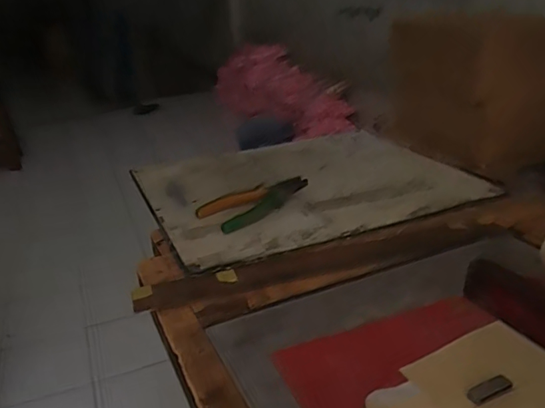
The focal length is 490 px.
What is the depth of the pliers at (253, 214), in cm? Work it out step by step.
Edge pixels: (199, 219), (308, 179)
True size across the line of sight ≈ 16.3 cm
Apparent size = √((308 - 199)² + (219 - 179)²) = 116 px
Distance from the camera = focal length · true size / apparent size = 490 · 16.3 / 116 = 68.9 cm
